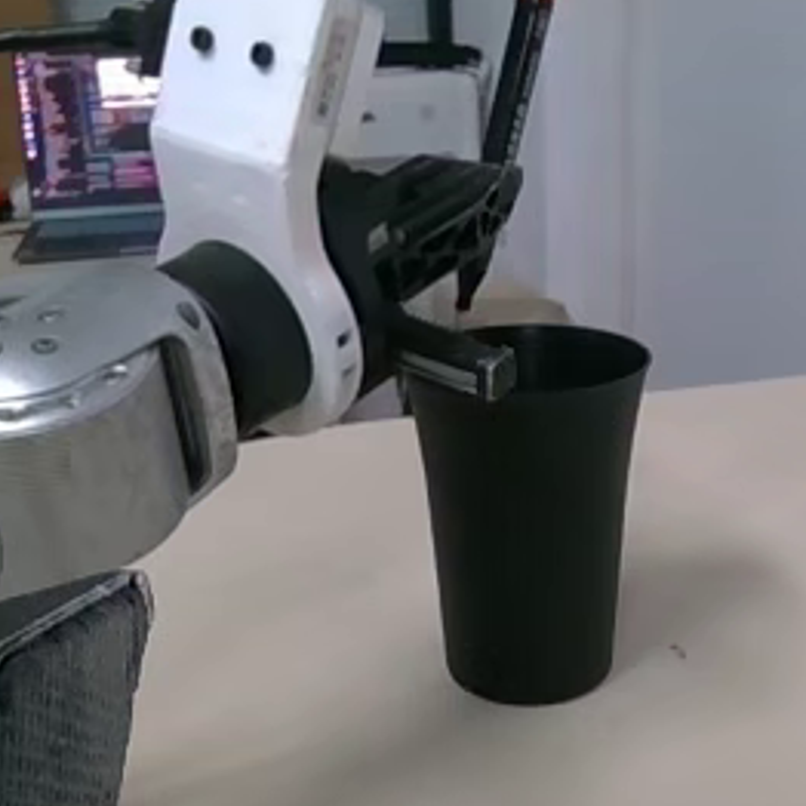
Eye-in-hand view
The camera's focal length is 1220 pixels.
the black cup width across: 0.063 metres
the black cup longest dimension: 0.128 metres
